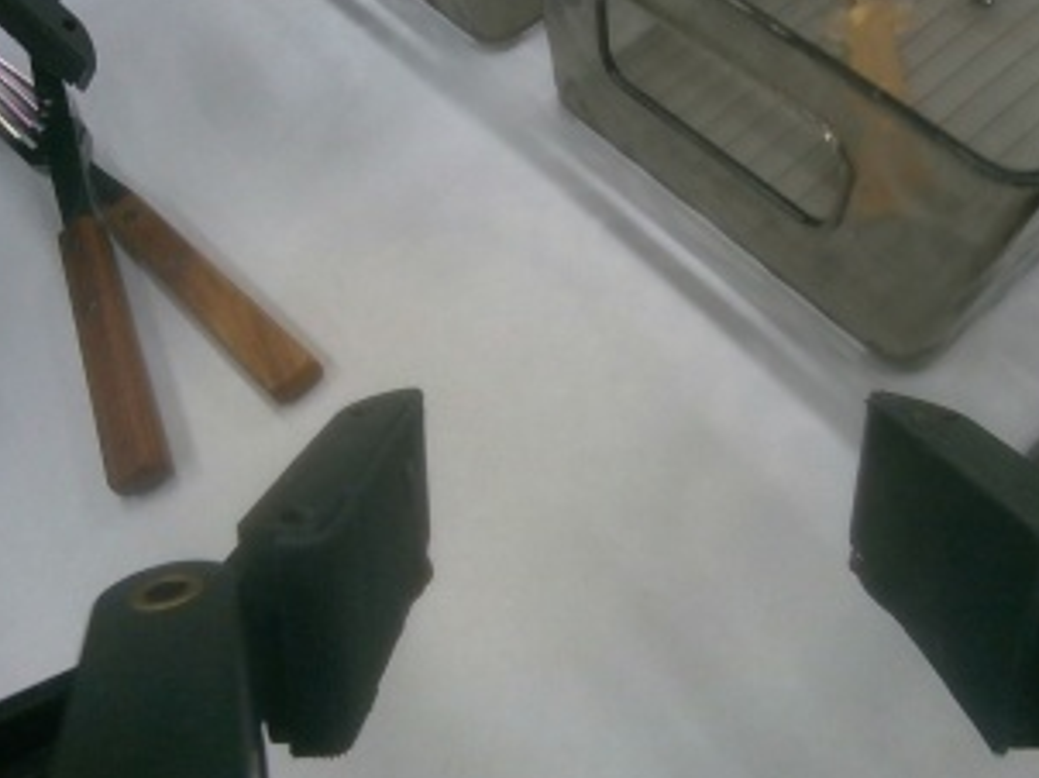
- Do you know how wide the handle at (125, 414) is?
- 15 mm.
